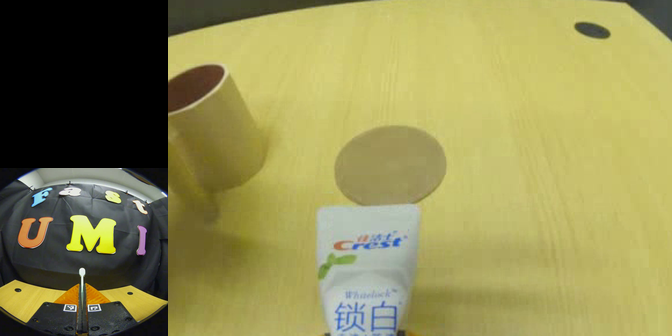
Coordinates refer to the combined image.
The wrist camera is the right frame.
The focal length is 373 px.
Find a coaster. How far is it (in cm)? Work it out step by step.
Position in the image: (390, 164)
Edges: (334, 165), (446, 165)
Size in pixels = 446 - 334 = 112 px
Actual size ≈ 9.8 cm
Distance from the camera = focal length × actual size / size in pixels = 373 × 9.8 / 112 = 32.6 cm
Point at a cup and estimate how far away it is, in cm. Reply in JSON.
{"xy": [206, 126], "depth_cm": 27.9}
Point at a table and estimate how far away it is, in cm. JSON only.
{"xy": [613, 213], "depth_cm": 25.1}
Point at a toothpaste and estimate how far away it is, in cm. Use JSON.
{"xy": [367, 271], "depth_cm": 15.1}
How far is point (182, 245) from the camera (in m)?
0.294
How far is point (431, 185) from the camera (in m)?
0.300
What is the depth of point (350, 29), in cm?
49.9
